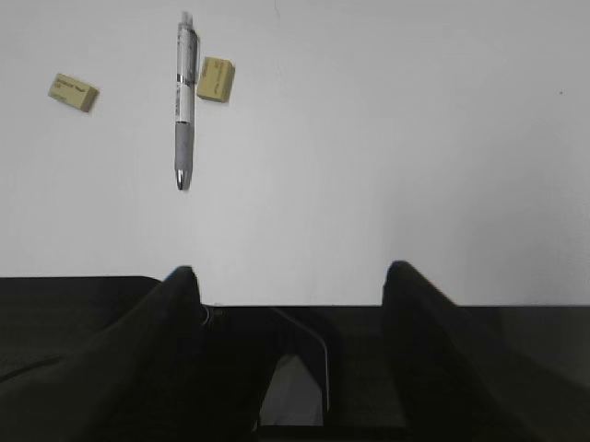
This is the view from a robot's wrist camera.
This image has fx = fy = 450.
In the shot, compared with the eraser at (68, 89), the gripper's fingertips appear lower.
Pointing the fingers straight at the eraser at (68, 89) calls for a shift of 17.3 centimetres to the left and 0.6 centimetres up.
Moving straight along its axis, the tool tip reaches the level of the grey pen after 28.5 centimetres.
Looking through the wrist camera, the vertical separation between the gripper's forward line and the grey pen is 4.5 centimetres up.
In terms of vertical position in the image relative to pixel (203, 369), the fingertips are further up.
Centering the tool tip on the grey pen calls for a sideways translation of 7.7 centimetres to the left.
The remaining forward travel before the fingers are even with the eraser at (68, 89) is 27.4 centimetres.
